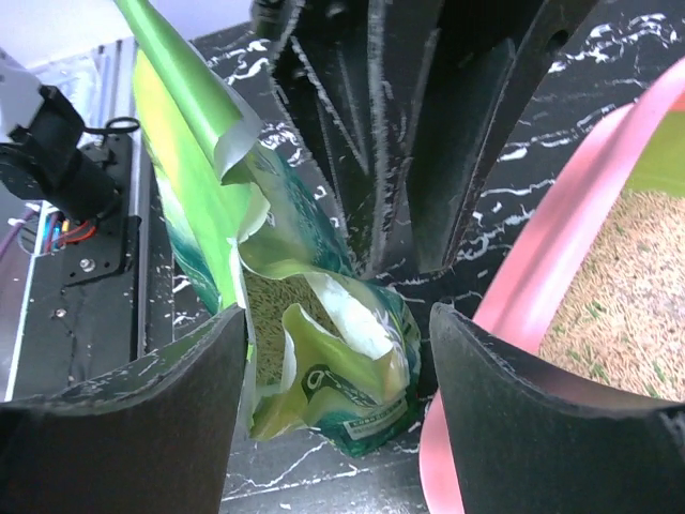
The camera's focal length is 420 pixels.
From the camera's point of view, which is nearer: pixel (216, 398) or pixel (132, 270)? Pixel (216, 398)
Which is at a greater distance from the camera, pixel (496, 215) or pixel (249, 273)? Pixel (496, 215)
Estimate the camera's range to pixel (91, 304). ~16.7 inches
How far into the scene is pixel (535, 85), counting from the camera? ~4.9 inches
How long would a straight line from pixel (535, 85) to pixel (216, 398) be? ~5.0 inches
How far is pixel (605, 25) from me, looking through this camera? ~18.2 inches
